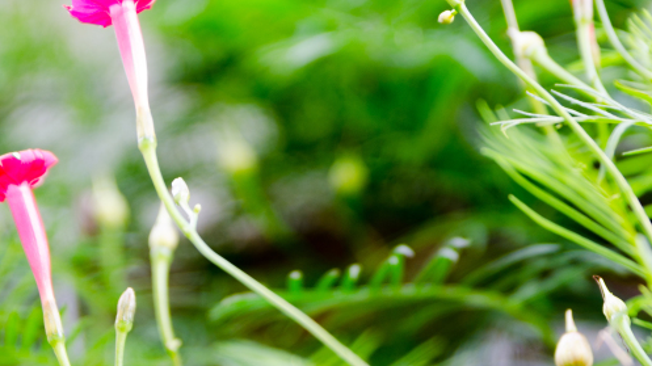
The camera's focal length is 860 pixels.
A ruler laid along the pink trumpet flower located at (25, 215) would read about 1.4 inches.
